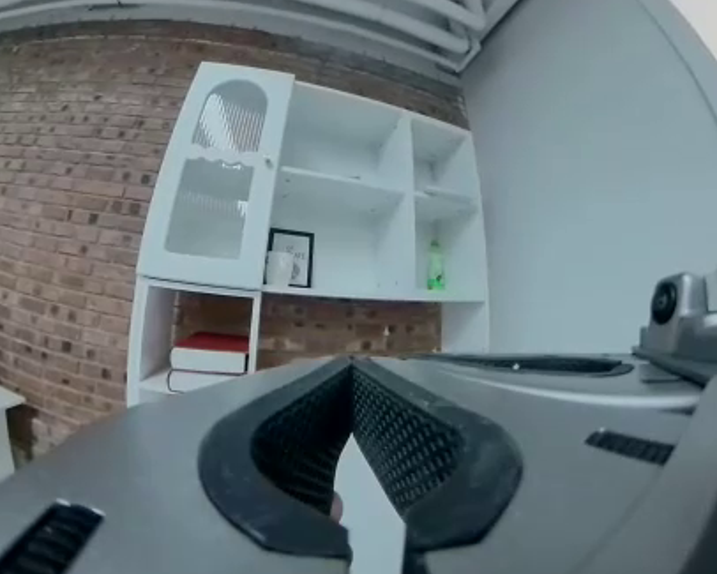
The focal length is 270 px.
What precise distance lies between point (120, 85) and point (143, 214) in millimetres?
648

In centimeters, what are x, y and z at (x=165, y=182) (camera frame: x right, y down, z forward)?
(-46.7, -23.3, 51.4)

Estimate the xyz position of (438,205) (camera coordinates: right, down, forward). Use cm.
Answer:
(27.6, -26.8, 85.5)

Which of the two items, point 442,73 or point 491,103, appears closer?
point 491,103

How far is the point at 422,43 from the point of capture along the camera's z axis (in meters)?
1.021

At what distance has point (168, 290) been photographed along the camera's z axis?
652 mm

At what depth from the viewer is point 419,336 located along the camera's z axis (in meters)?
1.098

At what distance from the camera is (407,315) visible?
108.2cm

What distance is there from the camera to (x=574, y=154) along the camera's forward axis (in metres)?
0.804

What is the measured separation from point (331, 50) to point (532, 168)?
1.163 meters

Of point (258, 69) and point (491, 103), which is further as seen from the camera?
point (491, 103)

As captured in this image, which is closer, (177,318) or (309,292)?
(309,292)

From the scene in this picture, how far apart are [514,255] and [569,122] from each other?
618 millimetres

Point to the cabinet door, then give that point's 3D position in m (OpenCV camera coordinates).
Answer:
(214, 179), at (-0.356, -0.255, 0.564)

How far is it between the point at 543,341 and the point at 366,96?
4.484 feet

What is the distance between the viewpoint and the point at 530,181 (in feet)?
3.314

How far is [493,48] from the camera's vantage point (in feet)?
3.375

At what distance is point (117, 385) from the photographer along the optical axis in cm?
70.2
